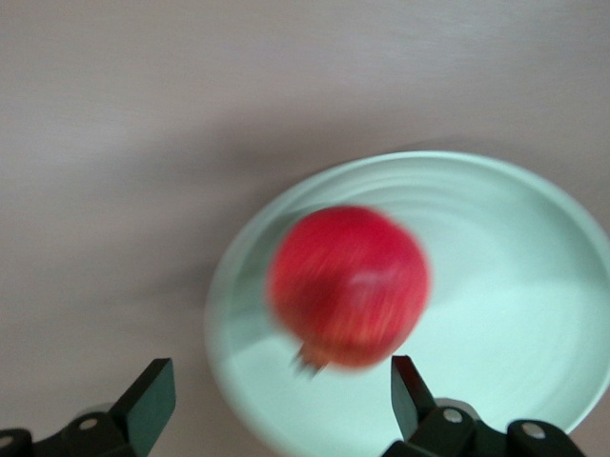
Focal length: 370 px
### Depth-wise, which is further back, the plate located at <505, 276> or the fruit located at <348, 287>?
plate

